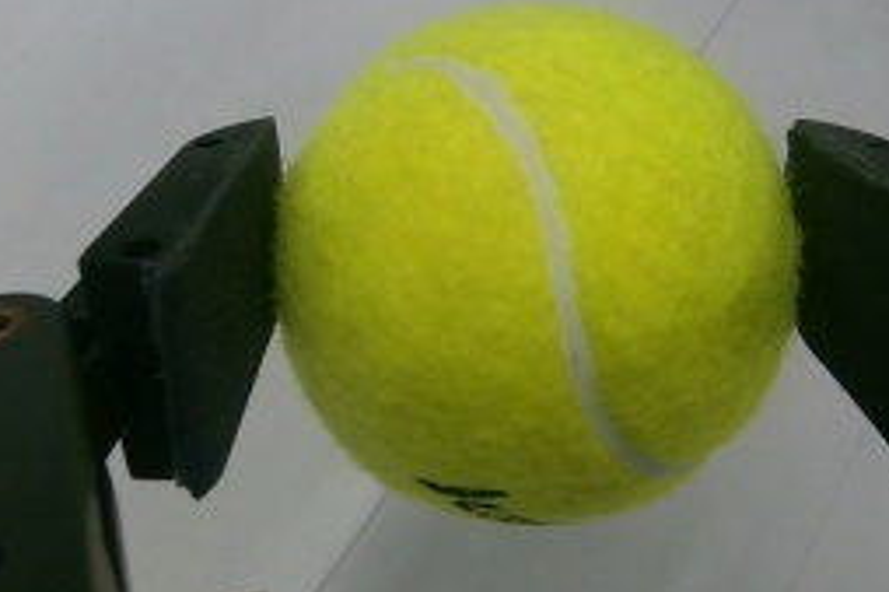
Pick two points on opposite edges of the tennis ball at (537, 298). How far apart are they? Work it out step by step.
True span ≈ 5.3 cm
Edges: (537, 5), (537, 523)
Span in pixels = 523 - 5 = 518 px
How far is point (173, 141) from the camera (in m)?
0.22
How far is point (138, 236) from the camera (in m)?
0.07
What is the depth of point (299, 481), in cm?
18.3
